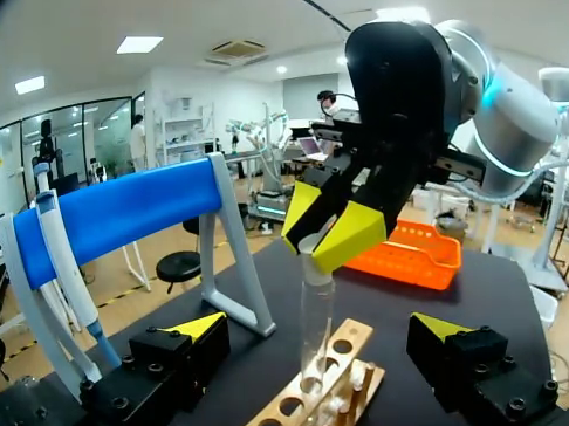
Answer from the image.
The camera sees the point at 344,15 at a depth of 2320 mm.
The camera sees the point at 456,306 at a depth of 367 mm.
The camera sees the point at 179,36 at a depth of 2617 mm.
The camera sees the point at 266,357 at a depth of 317 mm.
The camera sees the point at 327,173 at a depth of 154 mm.
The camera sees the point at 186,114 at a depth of 4367 mm.
